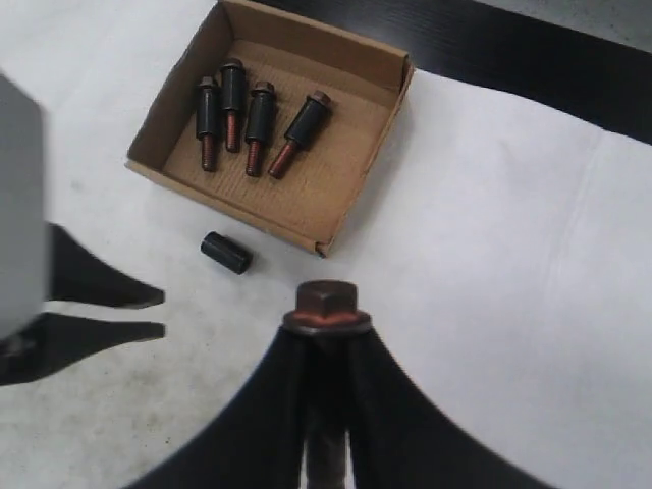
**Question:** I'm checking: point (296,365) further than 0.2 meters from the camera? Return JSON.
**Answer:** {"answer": false}

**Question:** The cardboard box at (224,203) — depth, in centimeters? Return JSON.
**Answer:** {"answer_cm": 33.9}

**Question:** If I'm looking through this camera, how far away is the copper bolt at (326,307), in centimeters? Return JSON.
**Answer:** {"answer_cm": 10.6}

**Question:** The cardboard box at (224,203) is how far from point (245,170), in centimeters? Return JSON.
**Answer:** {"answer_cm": 5.1}

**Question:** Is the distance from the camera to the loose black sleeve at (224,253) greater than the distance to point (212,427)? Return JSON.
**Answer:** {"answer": true}

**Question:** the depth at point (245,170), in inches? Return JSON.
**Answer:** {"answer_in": 15.1}

